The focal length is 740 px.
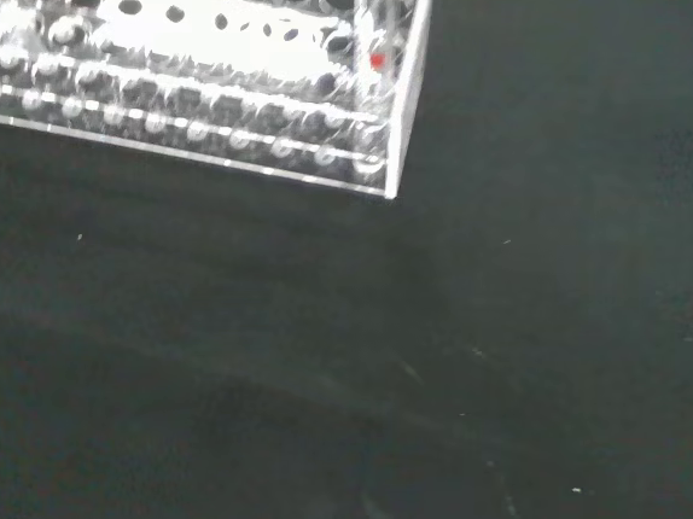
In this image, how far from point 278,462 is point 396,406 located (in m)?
0.060

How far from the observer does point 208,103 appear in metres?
0.404

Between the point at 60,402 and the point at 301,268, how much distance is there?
0.130 meters

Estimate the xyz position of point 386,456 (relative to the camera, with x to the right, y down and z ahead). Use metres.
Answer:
(0.018, 0.090, 0.337)

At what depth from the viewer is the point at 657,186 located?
1.289 feet

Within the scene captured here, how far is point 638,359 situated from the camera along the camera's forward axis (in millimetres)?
355

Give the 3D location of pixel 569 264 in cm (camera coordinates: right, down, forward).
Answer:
(11.3, 0.3, 37.5)

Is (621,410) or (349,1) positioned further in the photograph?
(349,1)

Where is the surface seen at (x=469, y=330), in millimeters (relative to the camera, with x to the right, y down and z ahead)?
(60, 35, 361)

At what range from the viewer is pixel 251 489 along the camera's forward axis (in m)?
0.332

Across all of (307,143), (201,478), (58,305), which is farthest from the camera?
(307,143)

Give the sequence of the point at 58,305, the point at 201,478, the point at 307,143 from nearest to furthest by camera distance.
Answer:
the point at 201,478
the point at 58,305
the point at 307,143

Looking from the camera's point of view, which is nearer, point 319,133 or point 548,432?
point 548,432

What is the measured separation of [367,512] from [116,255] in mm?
179

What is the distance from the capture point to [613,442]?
339mm

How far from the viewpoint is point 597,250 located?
1.240 ft

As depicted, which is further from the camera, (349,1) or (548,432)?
(349,1)

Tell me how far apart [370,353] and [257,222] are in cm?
9.2

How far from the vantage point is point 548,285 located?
37.1 cm

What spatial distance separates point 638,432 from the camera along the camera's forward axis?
341mm

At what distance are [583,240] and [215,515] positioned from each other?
0.736 feet

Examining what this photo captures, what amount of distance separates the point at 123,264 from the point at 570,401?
230mm

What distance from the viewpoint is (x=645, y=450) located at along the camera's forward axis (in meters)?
0.337
